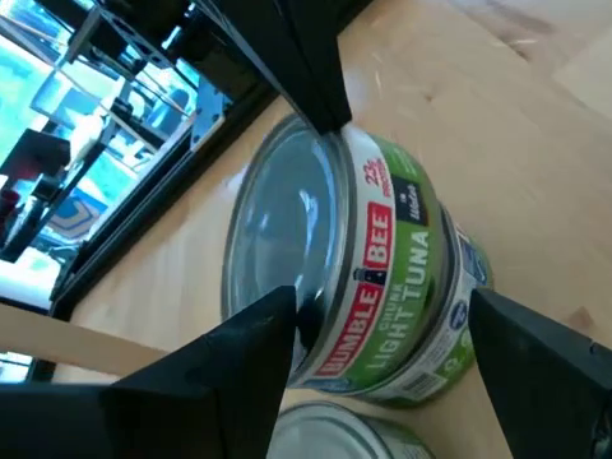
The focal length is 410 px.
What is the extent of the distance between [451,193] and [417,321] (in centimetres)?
9.1

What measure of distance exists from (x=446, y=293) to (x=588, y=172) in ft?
0.250

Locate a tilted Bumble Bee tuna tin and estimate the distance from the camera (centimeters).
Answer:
(370, 273), 9.6 centimeters

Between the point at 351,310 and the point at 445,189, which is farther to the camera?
the point at 445,189

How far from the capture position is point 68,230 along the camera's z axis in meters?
3.314

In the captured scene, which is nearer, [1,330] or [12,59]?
[1,330]

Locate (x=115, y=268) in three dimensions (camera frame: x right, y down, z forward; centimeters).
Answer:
(-21.3, 4.4, 48.7)

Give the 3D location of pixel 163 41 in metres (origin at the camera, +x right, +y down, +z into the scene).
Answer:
(-0.116, -0.155, 0.354)

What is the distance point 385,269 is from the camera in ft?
0.321

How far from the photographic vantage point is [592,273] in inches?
4.91

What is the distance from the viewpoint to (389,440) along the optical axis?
130mm

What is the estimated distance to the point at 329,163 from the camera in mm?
106

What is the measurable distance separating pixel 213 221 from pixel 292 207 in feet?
0.803

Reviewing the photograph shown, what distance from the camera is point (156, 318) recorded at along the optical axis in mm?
351

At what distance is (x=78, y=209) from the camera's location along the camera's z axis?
10.799 ft

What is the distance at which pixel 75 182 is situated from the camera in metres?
1.811

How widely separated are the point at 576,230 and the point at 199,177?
35.7 centimetres

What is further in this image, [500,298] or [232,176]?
[232,176]
